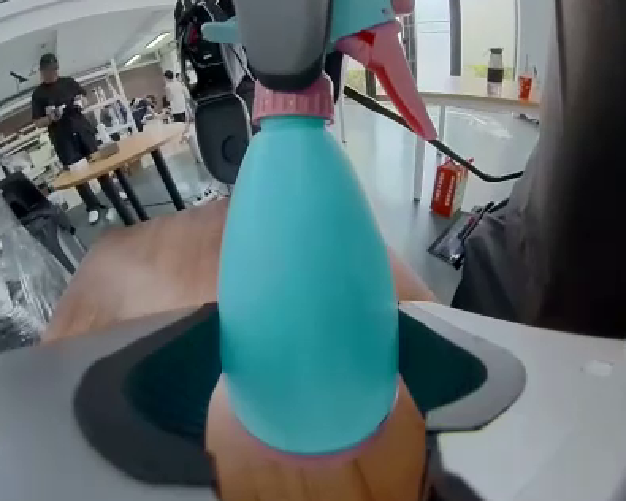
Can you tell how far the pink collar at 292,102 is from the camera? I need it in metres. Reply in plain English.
The pink collar at 292,102 lies at roughly 0.083 m from the camera.

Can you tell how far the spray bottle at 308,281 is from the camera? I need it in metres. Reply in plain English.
The spray bottle at 308,281 lies at roughly 0.084 m from the camera.

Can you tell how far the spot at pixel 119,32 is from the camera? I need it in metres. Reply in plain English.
The spot at pixel 119,32 lies at roughly 1.968 m from the camera.

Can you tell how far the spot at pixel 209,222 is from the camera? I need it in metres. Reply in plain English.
The spot at pixel 209,222 lies at roughly 0.455 m from the camera.

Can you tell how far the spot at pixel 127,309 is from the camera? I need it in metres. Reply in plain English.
The spot at pixel 127,309 lies at roughly 0.316 m from the camera.

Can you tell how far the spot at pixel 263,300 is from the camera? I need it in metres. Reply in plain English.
The spot at pixel 263,300 lies at roughly 0.088 m from the camera.

